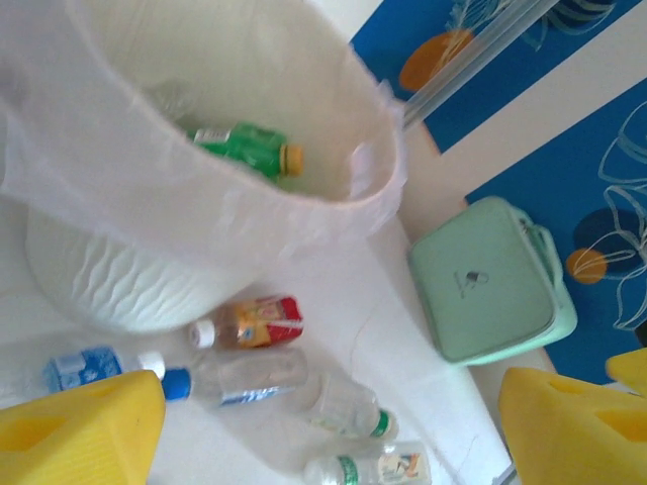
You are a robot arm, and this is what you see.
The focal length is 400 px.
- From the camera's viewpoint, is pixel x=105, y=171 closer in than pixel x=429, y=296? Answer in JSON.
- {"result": true}
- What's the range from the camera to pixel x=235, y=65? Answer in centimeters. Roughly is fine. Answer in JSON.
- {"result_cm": 41}
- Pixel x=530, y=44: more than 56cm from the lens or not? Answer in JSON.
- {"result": true}
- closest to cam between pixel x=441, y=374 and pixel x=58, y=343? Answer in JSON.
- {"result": "pixel x=58, y=343"}
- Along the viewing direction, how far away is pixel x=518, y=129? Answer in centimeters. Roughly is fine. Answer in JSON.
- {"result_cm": 76}
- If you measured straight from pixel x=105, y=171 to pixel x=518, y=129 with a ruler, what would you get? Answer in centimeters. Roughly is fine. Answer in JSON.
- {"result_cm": 77}
